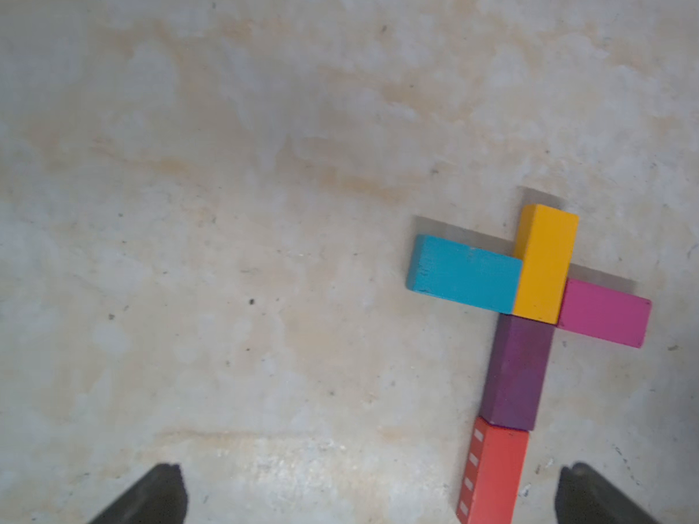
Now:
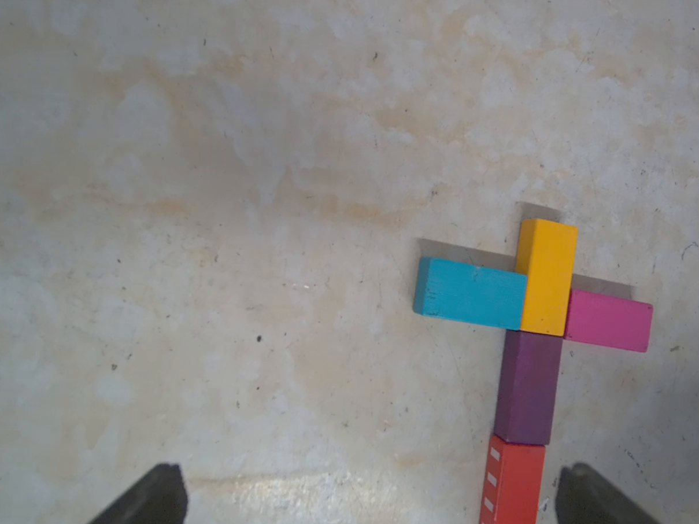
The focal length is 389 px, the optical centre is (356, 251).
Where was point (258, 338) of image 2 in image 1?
[251, 301]
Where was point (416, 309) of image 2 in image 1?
[409, 285]
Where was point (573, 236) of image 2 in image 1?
[574, 224]
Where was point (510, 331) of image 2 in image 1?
[502, 315]
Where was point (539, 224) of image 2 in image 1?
[539, 210]
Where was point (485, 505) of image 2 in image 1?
[465, 484]
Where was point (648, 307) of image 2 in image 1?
[647, 303]
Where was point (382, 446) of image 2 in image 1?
[366, 416]
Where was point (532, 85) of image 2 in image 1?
[543, 68]
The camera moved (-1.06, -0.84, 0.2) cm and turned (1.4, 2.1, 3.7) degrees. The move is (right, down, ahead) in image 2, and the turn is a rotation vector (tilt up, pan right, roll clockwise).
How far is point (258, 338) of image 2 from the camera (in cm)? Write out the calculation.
In image 1: (251, 301)
Lens distortion: small
Corrected for the turn = (251, 301) rotated by (-1.4, -2.1, -3.7) degrees = (239, 319)
Disparity in x = 239 − 258 = -19 px
Pixels from centre = 239 − 356 = -117 px
Depth = (focal length × move right − pixels from centre × move ahead) ÷ disparity = (389 × (-1.06) − (-117) × 0.2) ÷ (-19) = (-412.34 − (-23.4)) ÷ (-19) = -388.94 ÷ (-19) = 20.5 cm
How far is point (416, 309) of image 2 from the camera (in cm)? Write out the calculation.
In image 1: (409, 285)
Lens distortion: small
Corrected for the turn = (409, 285) rotated by (-1.4, -2.1, -3.7) degrees = (397, 291)
Disparity in x = 397 − 416 = -19 px
Pixels from centre = 397 − 356 = 41 px
Depth = (focal length × move right − pixels from centre × move ahead) ÷ disparity = (389 × (-1.06) − 41 × 0.2) ÷ (-19) = (-412.34 − 8.2) ÷ (-19) = -420.54 ÷ (-19) = 22.1 cm
